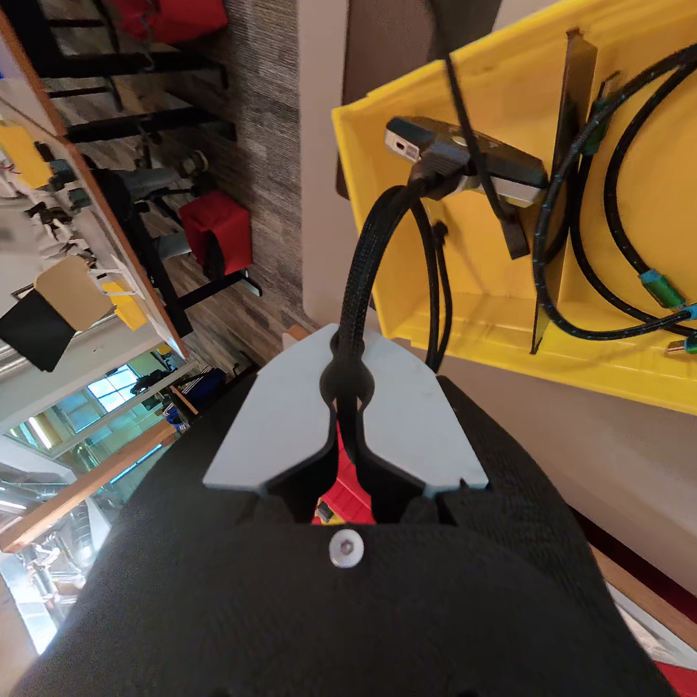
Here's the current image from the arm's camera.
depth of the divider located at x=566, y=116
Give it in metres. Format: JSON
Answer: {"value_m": 0.16}
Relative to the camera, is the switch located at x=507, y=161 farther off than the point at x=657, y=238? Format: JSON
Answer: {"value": false}
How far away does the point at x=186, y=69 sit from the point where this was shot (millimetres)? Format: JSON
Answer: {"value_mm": 1311}
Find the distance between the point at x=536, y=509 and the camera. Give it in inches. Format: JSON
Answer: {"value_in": 2}
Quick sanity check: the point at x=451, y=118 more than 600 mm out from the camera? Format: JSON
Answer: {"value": false}
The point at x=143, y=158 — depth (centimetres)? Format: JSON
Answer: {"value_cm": 199}
